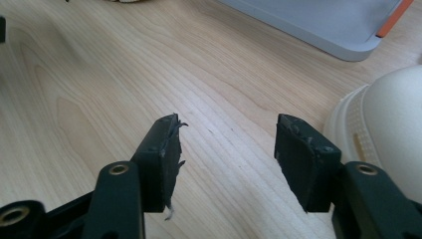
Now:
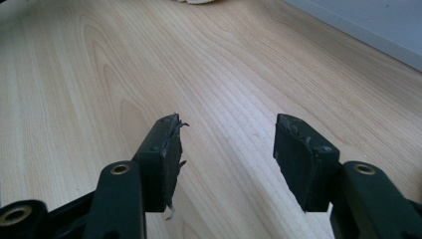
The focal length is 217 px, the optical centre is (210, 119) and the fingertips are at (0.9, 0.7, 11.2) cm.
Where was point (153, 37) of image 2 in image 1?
[87, 35]
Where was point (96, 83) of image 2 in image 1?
[26, 84]
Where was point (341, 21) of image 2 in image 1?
[256, 11]
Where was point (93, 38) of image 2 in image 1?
[20, 40]
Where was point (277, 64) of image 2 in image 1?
[205, 50]
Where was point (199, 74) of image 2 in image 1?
[135, 65]
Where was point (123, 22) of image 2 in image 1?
[54, 23]
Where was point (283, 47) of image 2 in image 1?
[210, 35]
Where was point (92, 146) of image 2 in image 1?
[26, 146]
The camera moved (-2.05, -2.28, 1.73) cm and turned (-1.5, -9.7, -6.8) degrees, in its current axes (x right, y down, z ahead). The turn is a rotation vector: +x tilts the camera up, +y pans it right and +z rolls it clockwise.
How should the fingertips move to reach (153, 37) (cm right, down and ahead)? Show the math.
Same point in image 1: (87, 35)
Lens distortion: small
With the camera's turn undone = (87, 35) rotated by (1.5, 9.7, 6.8) degrees = (141, 24)
Shift in y = 24 - 37 = -13 px
Pixels from centre = 24 - 119 = -95 px
Depth = (focal length · move down - pixels from centre · move ahead) / shift = (217 · (-2.28) - (-95) · 1.73) / (-13) = (-494.76 - (-164.35)) / (-13) = -330.41 / (-13) = 25.4 cm
Right of the camera = (x - centre x) · depth / focal length = (153 - 210) · 25.4 / 217 = -6.7 cm
Down from the camera = (y - centre y) · depth / focal length = (37 - 119) · 25.4 / 217 = -9.6 cm
From the fingertips = (right, down, depth) - fingertips = (-6.7, -9.6, 25.4) - (0.9, 0.7, 11.2) = (-7.6, -10.3, 14.2) cm
Between the fingers? no
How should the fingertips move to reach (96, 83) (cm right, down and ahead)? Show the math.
Same point in image 1: (26, 84)
Lens distortion: small
With the camera's turn undone = (26, 84) rotated by (1.5, 9.7, 6.8) degrees = (86, 65)
Shift in y = 65 - 83 = -18 px
Pixels from centre = 65 - 119 = -54 px
Depth = (focal length · move down - pixels from centre · move ahead) / shift = (217 · (-2.28) - (-54) · 1.73) / (-18) = (-494.76 - (-93.42)) / (-18) = -401.34 / (-18) = 22.3 cm
Right of the camera = (x - centre x) · depth / focal length = (96 - 210) · 22.3 / 217 = -11.7 cm
Down from the camera = (y - centre y) · depth / focal length = (83 - 119) · 22.3 / 217 = -3.7 cm
From the fingertips = (right, down, depth) - fingertips = (-11.7, -3.7, 22.3) - (0.9, 0.7, 11.2) = (-12.6, -4.4, 11.1) cm
Between the fingers? no
